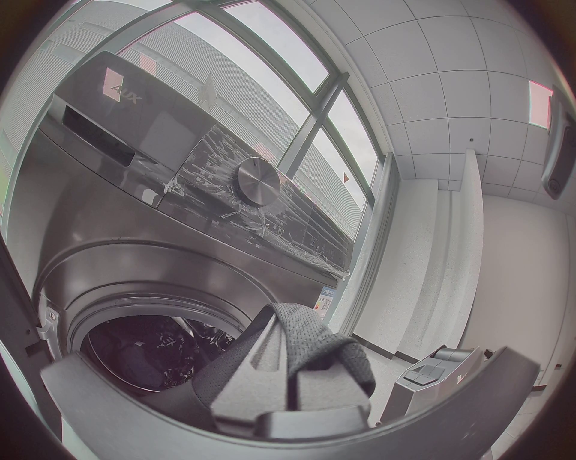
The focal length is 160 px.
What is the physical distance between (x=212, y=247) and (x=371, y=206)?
2376 millimetres

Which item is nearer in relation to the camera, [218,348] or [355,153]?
[218,348]

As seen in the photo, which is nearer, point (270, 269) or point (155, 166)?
point (155, 166)

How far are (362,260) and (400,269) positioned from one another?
73.0 centimetres

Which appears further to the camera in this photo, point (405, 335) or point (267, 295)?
point (405, 335)

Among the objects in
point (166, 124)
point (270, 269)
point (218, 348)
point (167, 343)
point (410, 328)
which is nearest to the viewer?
point (166, 124)

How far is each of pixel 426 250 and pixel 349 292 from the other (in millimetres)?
1349

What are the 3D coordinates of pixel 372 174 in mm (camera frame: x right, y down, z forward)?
(1359, -885, 2227)

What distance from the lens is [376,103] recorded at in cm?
150.6

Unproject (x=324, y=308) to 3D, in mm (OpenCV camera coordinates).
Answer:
(85, 182, 334)

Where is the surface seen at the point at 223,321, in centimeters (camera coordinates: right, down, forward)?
(-8.9, 12.9, 19.0)

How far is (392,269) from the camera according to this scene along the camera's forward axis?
2046 mm

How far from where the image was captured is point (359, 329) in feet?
6.61

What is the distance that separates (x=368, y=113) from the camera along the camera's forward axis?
1.73m

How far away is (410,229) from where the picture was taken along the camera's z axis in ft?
6.81

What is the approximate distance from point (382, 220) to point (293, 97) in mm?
1872

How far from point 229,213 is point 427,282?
8.633 feet

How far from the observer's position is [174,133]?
121mm

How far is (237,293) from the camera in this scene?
20.8cm

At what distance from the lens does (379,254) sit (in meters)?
2.09

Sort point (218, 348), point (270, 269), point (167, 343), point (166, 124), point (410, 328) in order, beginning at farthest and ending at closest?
point (410, 328), point (218, 348), point (167, 343), point (270, 269), point (166, 124)

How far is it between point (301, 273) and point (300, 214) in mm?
102

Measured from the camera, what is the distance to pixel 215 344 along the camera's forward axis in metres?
0.47
